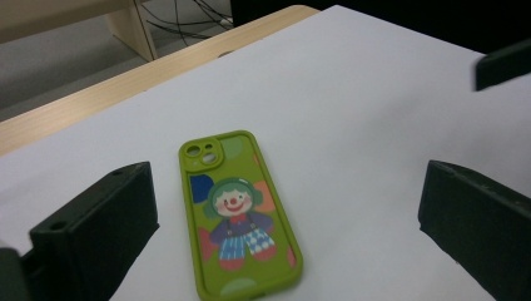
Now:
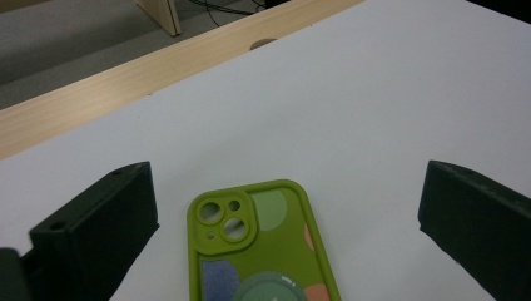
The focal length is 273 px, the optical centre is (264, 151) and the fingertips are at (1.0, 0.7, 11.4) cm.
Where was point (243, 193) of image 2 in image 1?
[214, 139]
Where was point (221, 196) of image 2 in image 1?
[199, 142]
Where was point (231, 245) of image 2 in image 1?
[208, 165]
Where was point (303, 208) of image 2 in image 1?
[253, 145]
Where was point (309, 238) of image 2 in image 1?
[257, 160]
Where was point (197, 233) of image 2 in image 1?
[185, 162]
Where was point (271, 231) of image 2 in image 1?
[232, 158]
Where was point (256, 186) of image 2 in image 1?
[222, 135]
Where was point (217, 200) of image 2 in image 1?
[197, 144]
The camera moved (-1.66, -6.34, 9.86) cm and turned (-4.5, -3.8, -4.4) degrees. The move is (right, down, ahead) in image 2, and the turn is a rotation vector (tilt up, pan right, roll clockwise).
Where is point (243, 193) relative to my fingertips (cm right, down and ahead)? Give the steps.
Match in image 1: (214, 139)
Lens distortion: small
With the camera's turn undone = (214, 139) rotated by (4.5, 3.8, 4.4) degrees = (234, 115)
Shift in y = 115 - 193 = -78 px
Pixels from centre = 115 - 151 = -36 px
Depth = (focal length · move down - pixels from centre · move ahead) / shift = (273 · (-6.34) - (-36) · 9.86) / (-78) = (-1730.82 - (-354.96)) / (-78) = -1375.86 / (-78) = 17.6 cm
Right of the camera = (x - centre x) · depth / focal length = (243 - 264) · 17.6 / 273 = -1.4 cm
Down from the camera = (y - centre y) · depth / focal length = (193 - 151) · 17.6 / 273 = 2.7 cm
Offset = (right, down, depth) - fingertips = (-1.4, 2.7, 17.6) - (1.0, 0.7, 11.4) = (-2.4, 2.0, 6.2) cm
Between the fingers? no
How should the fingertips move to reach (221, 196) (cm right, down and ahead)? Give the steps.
Match in image 1: (199, 142)
Lens distortion: small
With the camera's turn undone = (199, 142) rotated by (4.5, 3.8, 4.4) degrees = (219, 116)
Shift in y = 116 - 196 = -80 px
Pixels from centre = 116 - 151 = -35 px
Depth = (focal length · move down - pixels from centre · move ahead) / shift = (273 · (-6.34) - (-35) · 9.86) / (-80) = (-1730.82 - (-345.1)) / (-80) = -1385.72 / (-80) = 17.3 cm
Right of the camera = (x - centre x) · depth / focal length = (221 - 264) · 17.3 / 273 = -2.7 cm
Down from the camera = (y - centre y) · depth / focal length = (196 - 151) · 17.3 / 273 = 2.9 cm
Offset = (right, down, depth) - fingertips = (-2.7, 2.9, 17.3) - (1.0, 0.7, 11.4) = (-3.7, 2.2, 5.9) cm
Between the fingers? no
